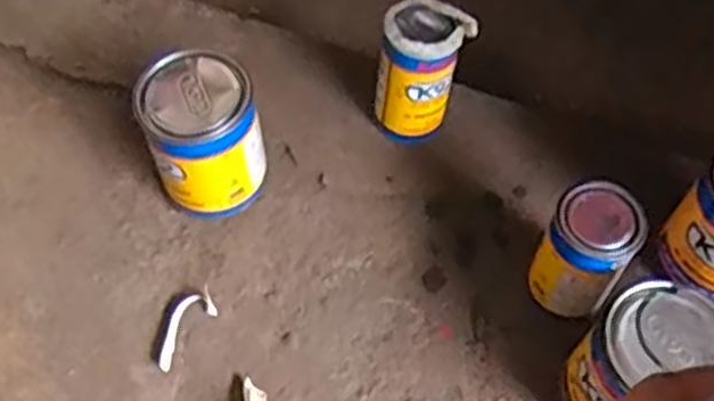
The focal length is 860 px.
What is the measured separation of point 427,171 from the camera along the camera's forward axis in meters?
0.884

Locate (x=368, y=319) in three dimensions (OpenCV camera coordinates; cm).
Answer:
(1.1, 11.1, 79.7)

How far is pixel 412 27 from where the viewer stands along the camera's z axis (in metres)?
0.813

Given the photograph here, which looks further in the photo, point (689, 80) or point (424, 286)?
point (689, 80)

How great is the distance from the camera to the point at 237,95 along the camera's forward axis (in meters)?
0.757

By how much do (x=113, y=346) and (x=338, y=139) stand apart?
1.027 ft

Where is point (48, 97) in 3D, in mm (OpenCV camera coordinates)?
(-342, -114, 940)

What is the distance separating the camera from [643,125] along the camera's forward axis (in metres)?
1.211

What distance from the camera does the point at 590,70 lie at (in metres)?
1.220

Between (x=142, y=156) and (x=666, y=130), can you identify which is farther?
(x=666, y=130)

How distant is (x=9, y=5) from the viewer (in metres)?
0.998

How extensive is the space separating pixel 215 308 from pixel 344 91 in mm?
296

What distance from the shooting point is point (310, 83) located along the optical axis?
0.959 m

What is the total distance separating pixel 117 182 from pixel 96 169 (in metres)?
0.032

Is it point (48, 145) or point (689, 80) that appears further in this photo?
point (689, 80)

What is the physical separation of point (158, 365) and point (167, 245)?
12.5 cm

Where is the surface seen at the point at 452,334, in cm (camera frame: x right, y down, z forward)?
(8.9, 12.4, 79.6)

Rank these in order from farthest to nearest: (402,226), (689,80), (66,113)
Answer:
1. (689,80)
2. (66,113)
3. (402,226)

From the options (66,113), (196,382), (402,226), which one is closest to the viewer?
(196,382)

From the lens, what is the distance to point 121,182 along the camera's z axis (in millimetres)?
877

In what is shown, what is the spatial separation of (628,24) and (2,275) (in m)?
0.854

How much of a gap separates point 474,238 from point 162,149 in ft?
1.027

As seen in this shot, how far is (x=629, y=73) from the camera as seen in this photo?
1.199m
